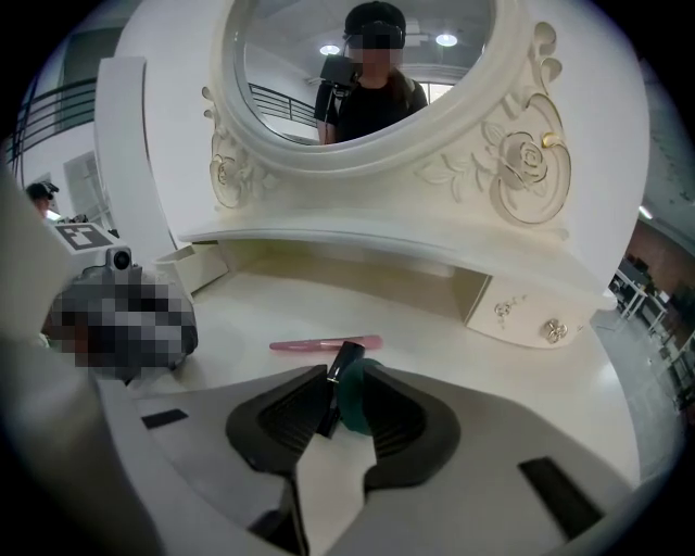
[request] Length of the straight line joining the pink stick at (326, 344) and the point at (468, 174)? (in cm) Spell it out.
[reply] twenty-six centimetres
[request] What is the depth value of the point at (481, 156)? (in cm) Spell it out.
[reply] fourteen centimetres
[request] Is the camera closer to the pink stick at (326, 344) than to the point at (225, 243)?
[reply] yes
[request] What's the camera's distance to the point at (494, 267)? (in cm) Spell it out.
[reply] eleven centimetres
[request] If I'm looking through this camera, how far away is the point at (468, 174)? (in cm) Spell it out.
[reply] sixteen centimetres
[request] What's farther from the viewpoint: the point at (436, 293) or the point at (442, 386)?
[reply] the point at (436, 293)
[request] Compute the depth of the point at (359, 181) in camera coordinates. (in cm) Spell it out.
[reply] twenty-one centimetres
